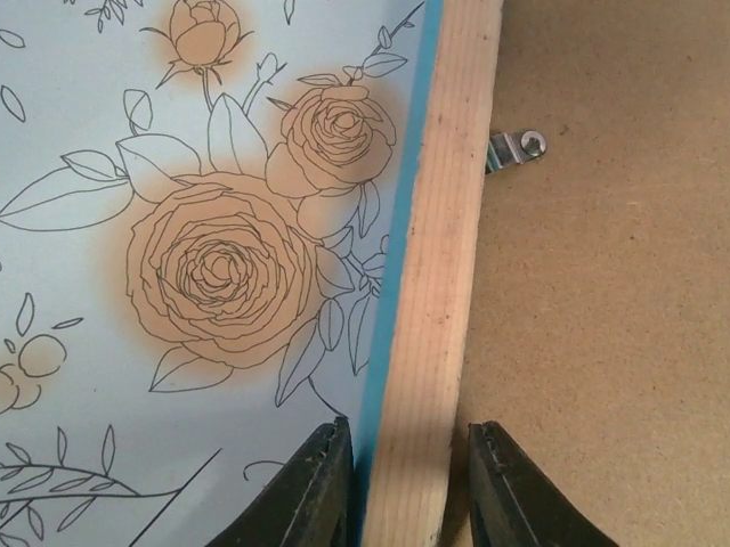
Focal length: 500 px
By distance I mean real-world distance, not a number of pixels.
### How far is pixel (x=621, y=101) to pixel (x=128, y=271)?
Approximately 4.8 inches

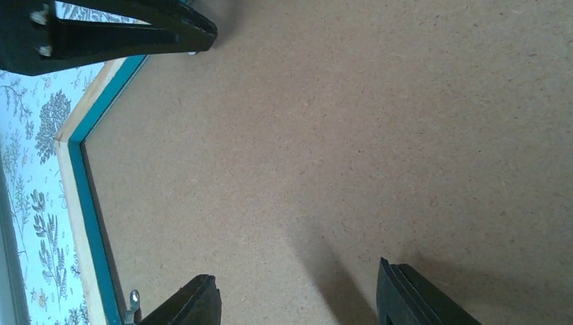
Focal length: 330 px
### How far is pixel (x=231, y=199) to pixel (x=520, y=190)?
Approximately 4.0 inches

